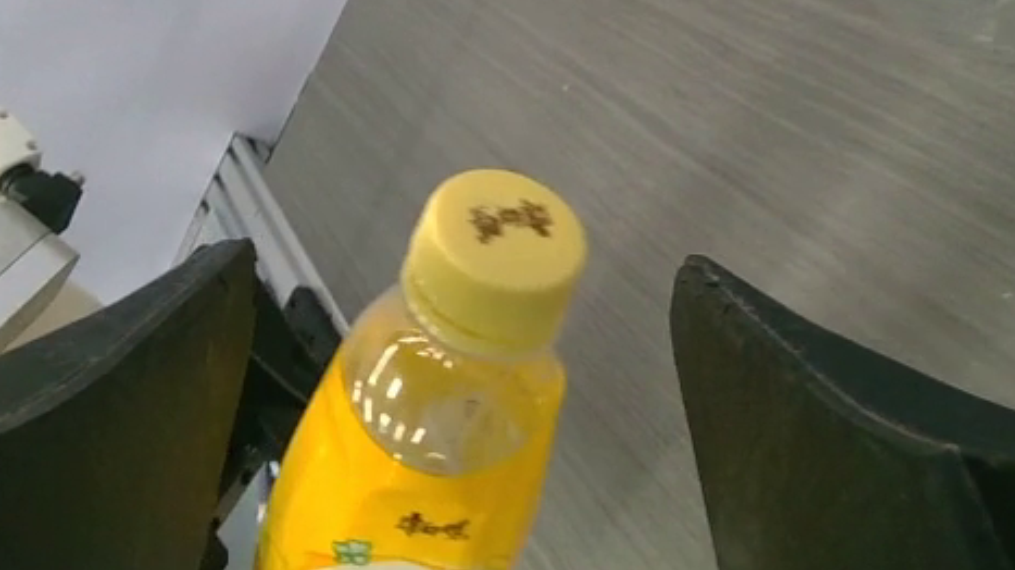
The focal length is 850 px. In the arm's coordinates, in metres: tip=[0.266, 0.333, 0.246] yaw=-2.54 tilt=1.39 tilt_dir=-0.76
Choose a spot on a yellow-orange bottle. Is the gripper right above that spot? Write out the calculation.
Yellow-orange bottle: at (411, 479)
Where the gripper would land: (458, 267)
Offset right in the picture ≈ -0.031 m
Offset up in the picture ≈ -0.033 m
Picture right, in the arm's axes = (cos(yaw), sin(yaw)) = (cos(-2.54), sin(-2.54)) = (-0.824, -0.566)
Picture up, in the arm's axes = (-sin(yaw), cos(yaw)) = (0.566, -0.824)
Move = offset right × picture right + offset up × picture up = -0.031 × (-0.824, -0.566) + (-0.033) × (0.566, -0.824) = (0.007, 0.045) m
New position = tip + move = (0.266, 0.333) + (0.007, 0.045) = (0.273, 0.378) m
Distance to move = √(0.007² + 0.045²) = 0.046 m
Lined up (within 0.02 m)? 0.046 ≥ 0.02, so no
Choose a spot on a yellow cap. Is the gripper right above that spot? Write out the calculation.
Yellow cap: at (498, 246)
Where the gripper would land: (458, 267)
Offset right in the picture ≈ 0.003 m
Offset up in the picture ≈ 0.004 m
Picture right, in the arm's axes = (cos(yaw), sin(yaw)) = (cos(-2.54), sin(-2.54)) = (-0.824, -0.566)
Picture up, in the arm's axes = (-sin(yaw), cos(yaw)) = (0.566, -0.824)
Move = offset right × picture right + offset up × picture up = 0.003 × (-0.824, -0.566) + 0.004 × (0.566, -0.824) = (0.000, -0.005) m
New position = tip + move = (0.266, 0.333) + (0.000, -0.005) = (0.266, 0.328) m
Distance to move = √(0.000² + (-0.005)²) = 0.005 m
Lined up (within 0.02 m)? 0.005 < 0.02, so yes
